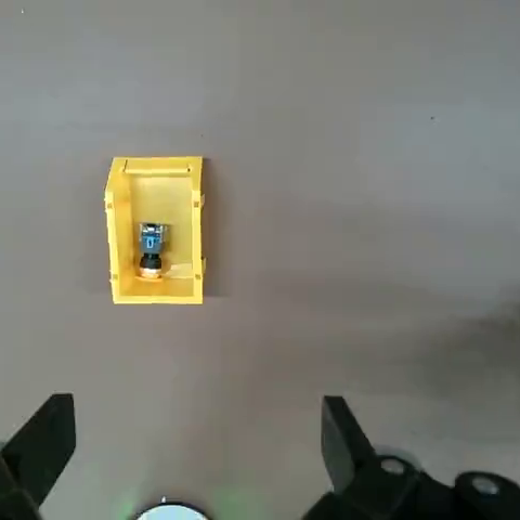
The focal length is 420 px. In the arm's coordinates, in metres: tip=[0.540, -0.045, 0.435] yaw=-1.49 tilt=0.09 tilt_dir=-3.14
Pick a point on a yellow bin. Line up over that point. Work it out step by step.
Yellow bin: at (157, 190)
Where the gripper would land: (224, 233)
Error right in the image ≈ -0.087 m
Error up in the image ≈ 0.060 m
Image right, in the arm's axes = (cos(yaw), sin(yaw)) = (cos(-1.49), sin(-1.49)) = (0.081, -0.997)
Image up, in the arm's axes = (-sin(yaw), cos(yaw)) = (0.997, 0.081)
Move = error right · image right + error up · image up = -0.087 · (0.081, -0.997) + 0.060 · (0.997, 0.081) = (0.053, 0.092) m
New position = tip + move = (0.540, -0.045) + (0.053, 0.092) = (0.593, 0.047) m
Length of the move = √(0.053² + 0.092²) = 0.106 m
Already lined up (within 0.02 m)? 0.106 ≥ 0.02, so no
